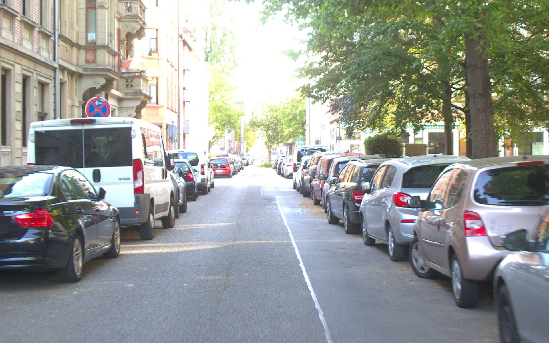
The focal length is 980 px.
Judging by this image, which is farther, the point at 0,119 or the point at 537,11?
the point at 537,11

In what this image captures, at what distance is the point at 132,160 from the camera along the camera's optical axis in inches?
661

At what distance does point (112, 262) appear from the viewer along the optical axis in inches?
542

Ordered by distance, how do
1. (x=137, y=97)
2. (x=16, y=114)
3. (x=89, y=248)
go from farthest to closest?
1. (x=137, y=97)
2. (x=16, y=114)
3. (x=89, y=248)

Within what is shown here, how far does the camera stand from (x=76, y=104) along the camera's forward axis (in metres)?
33.4

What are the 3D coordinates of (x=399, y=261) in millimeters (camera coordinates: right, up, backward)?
(1824, -1338, -14085)

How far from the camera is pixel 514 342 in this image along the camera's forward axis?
7188mm

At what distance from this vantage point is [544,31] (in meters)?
41.2

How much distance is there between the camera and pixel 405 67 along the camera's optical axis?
35544 mm

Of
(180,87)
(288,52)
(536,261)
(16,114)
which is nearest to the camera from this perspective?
(536,261)

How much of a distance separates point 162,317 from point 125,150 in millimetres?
8024

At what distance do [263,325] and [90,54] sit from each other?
91.2 ft

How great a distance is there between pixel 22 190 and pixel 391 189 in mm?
5932

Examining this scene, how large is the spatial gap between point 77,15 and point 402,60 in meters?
11.4

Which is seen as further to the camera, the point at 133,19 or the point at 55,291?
the point at 133,19

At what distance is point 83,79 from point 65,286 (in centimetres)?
2382

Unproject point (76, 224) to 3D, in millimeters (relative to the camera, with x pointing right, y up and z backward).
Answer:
(-2232, -639, -11151)

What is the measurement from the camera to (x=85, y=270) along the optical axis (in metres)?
11.7

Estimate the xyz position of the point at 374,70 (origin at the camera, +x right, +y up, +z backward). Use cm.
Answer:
(379, 360, -3636)

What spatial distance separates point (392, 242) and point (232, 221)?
25.2ft

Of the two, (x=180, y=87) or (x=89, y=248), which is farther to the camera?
(x=180, y=87)

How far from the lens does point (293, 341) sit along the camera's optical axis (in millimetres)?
8020

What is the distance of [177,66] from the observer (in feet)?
227
